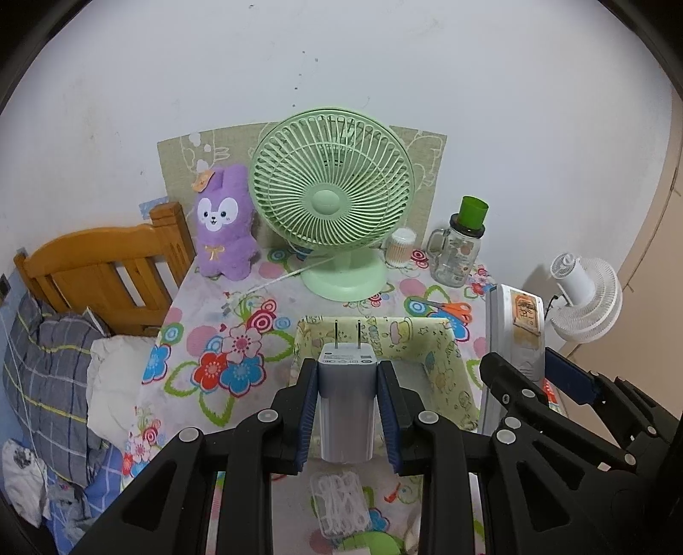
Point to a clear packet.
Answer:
(339, 504)

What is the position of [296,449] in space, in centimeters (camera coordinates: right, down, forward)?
(-1.4, 4.3, 6.6)

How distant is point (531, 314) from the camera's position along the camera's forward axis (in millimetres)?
142

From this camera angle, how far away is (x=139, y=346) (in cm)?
44.0

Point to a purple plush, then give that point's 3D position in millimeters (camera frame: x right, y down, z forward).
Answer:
(223, 225), at (-225, -135, 437)

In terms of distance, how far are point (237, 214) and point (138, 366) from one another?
1.209 feet

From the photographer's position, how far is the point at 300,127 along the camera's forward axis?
246mm

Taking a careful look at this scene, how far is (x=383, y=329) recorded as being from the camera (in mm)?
333

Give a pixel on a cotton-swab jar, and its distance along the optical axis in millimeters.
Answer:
[401,247], 525 millimeters

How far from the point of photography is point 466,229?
1.425 ft

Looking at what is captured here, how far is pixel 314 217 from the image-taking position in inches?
12.58

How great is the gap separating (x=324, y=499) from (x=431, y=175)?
596 mm

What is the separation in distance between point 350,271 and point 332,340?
196 millimetres

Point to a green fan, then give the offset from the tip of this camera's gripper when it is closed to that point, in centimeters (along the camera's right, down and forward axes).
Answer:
[332,200], offset (-1.4, -15.1, 16.6)

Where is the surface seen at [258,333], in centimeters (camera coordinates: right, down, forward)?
(-14.3, 5.7, 41.7)

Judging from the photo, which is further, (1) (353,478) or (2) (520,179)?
(2) (520,179)

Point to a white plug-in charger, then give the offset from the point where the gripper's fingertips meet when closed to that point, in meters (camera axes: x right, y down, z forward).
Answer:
(347, 410), offset (0.002, 0.018, -0.014)

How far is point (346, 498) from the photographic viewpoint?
0.769 ft

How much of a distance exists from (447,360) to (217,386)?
32.4cm

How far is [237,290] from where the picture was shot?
19.08 inches

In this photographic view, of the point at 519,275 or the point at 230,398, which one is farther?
the point at 519,275

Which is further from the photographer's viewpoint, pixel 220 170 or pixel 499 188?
pixel 499 188

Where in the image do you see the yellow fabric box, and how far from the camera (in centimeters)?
[448, 375], 29.8 centimeters
